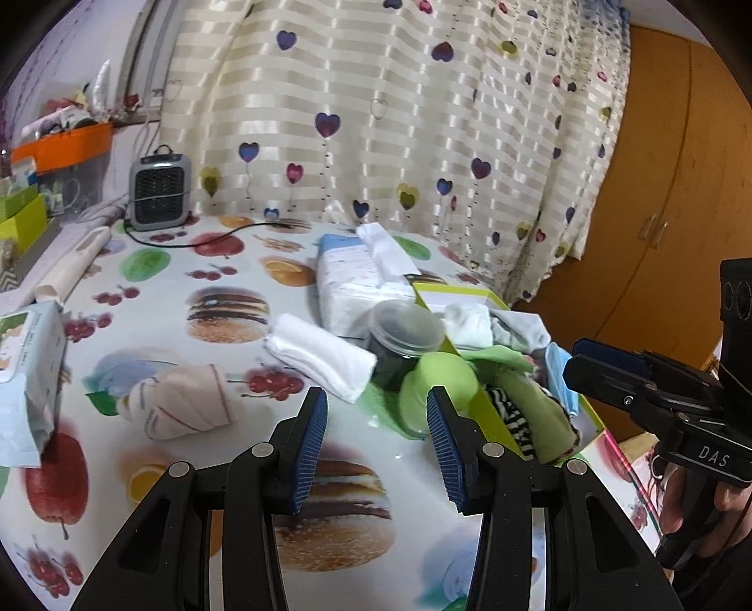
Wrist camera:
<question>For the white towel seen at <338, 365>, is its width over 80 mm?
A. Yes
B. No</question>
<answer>B</answer>
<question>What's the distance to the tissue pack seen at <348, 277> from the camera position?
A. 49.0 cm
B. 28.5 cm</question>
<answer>B</answer>
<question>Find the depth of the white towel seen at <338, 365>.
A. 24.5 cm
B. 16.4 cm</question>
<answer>A</answer>
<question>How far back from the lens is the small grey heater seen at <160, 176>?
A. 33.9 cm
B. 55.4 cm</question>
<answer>A</answer>
